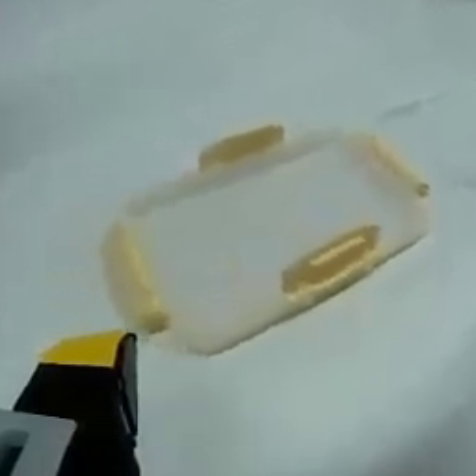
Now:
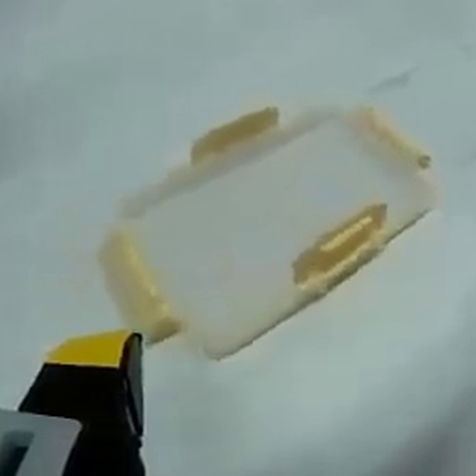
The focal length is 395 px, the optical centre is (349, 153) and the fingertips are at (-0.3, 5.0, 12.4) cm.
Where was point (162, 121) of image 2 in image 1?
[174, 126]
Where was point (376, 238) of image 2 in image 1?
[368, 258]
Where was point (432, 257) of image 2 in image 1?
[421, 281]
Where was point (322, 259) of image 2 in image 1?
[311, 273]
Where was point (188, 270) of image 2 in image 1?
[184, 270]
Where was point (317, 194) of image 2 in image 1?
[314, 211]
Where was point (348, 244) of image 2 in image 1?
[339, 261]
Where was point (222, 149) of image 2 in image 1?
[229, 160]
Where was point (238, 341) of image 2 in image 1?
[225, 341]
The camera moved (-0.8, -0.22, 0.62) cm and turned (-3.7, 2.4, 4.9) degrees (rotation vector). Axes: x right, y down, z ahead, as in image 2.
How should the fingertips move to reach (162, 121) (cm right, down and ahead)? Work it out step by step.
In image 1: (174, 126)
Lens distortion: too large to triangulate
Depth by eye ≈ 26.3 cm
Right of the camera ≈ -13.6 cm
Down from the camera ≈ -2.3 cm
From the fingertips = (right, down, depth) - fingertips = (-13.6, -2.3, 26.3) - (-0.3, 5.0, 12.4) = (-13.3, -7.3, 13.9) cm
Between the fingers? no
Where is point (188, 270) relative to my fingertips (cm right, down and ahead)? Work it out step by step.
In image 1: (184, 270)
Lens distortion: noticeable, but triangulation still works here
Corrected for the turn = (184, 270) rotated by (3.7, -2.4, -4.9) degrees = (177, 259)
Disparity in x = 177 - 188 = -11 px
Pixels from centre = 177 - 349 = -172 px
Depth = (focal length · move right - pixels from centre · move ahead) / disparity = (395 · (-0.8) - (-172) · 0.62) / (-11) = (-316 - (-106.64)) / (-11) = -209.36 / (-11) = 19.0 cm
Right of the camera ≈ -8.5 cm
Down from the camera ≈ 6.2 cm
From the fingertips = (right, down, depth) - fingertips = (-8.5, 6.2, 19.0) - (-0.3, 5.0, 12.4) = (-8.2, 1.2, 6.6) cm
Between the fingers? no
